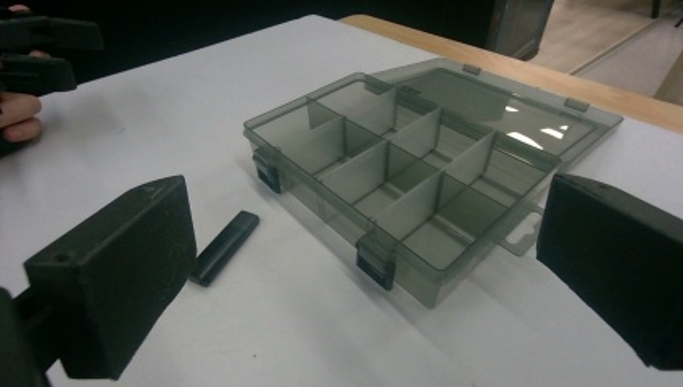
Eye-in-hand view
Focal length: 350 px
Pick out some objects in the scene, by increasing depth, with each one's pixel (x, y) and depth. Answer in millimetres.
1. clear plastic compartment box: [424, 168], 236 mm
2. black USB stick: [231, 239], 236 mm

